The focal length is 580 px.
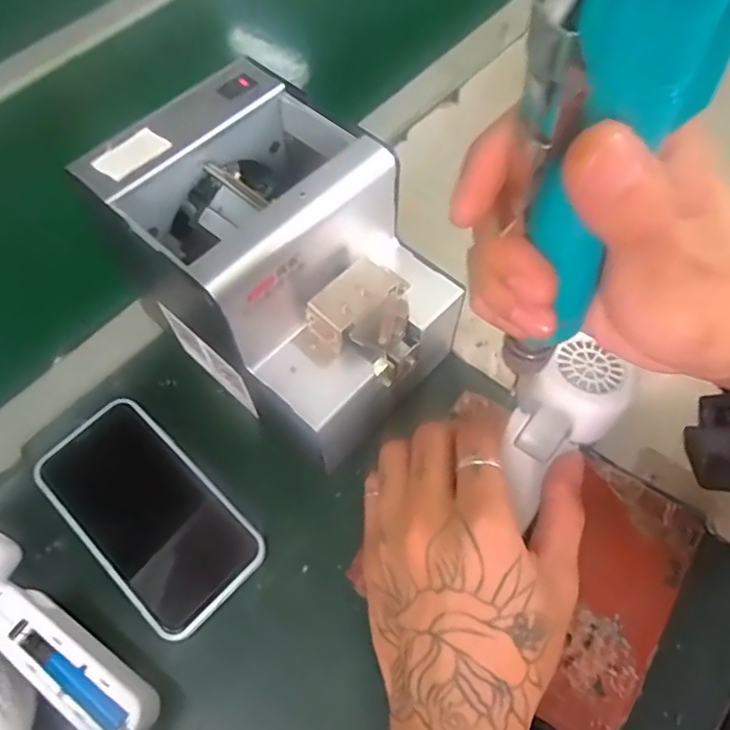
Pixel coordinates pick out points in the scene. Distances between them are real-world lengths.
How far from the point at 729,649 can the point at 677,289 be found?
0.799 ft

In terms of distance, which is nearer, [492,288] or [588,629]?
[492,288]

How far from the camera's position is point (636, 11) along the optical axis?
0.134 m

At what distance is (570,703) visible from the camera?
27.2cm

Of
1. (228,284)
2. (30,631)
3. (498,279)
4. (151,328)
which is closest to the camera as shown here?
(498,279)

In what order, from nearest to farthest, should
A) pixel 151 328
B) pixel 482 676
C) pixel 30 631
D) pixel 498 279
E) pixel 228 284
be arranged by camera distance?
pixel 498 279
pixel 482 676
pixel 228 284
pixel 30 631
pixel 151 328

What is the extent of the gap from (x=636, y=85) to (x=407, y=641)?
0.727 ft

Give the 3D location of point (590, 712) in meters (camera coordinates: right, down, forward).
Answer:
(0.105, 0.162, 0.270)

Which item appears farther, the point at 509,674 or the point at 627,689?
the point at 627,689

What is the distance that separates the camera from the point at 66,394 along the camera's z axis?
1.311ft

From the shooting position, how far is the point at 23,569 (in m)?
0.340

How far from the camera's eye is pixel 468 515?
9.56 inches

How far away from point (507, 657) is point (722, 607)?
16.9 centimetres

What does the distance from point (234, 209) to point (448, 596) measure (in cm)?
22.4

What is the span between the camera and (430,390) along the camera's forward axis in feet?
1.396

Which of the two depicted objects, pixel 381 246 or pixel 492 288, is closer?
pixel 492 288

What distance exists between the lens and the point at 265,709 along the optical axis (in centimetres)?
31.1

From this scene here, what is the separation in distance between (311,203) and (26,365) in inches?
18.75

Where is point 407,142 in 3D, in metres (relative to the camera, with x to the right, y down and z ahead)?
(0.037, -0.194, 0.506)

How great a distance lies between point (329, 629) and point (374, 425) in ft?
0.396

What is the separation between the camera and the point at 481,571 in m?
0.238

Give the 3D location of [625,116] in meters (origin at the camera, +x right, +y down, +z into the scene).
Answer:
(0.069, -0.065, 0.152)

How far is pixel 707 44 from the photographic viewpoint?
0.142 meters
